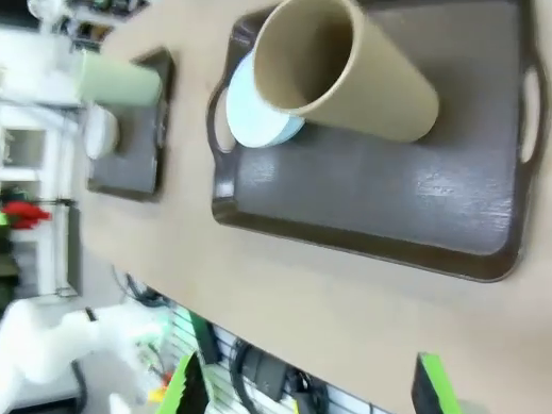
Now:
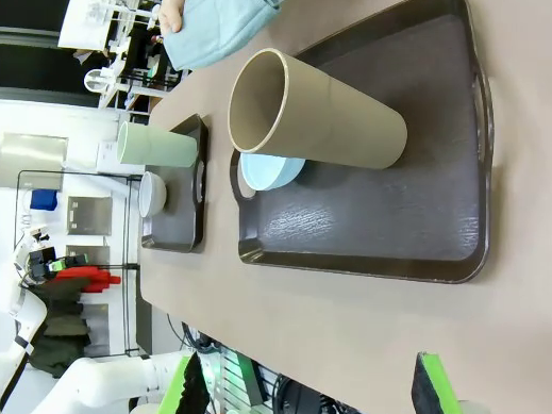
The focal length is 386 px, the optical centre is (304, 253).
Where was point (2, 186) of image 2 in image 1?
out of view
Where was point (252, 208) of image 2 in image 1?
[231, 163]
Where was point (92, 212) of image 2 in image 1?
[24, 144]
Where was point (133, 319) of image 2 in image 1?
[64, 257]
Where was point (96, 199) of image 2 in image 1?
[30, 131]
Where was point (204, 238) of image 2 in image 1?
[164, 187]
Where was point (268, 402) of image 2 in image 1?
[223, 363]
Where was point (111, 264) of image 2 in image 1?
[42, 200]
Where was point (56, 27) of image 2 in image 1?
out of view
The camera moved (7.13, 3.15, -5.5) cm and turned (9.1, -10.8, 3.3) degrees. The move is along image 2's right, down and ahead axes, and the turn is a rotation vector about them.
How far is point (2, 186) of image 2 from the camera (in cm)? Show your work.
Match in image 1: out of view, so can't triangulate
Depth by eye ~ 319.1 cm
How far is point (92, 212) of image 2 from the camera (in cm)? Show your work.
Match in image 1: (24, 144)
Lens distortion: too large to triangulate
Depth by eye ~ 382.3 cm
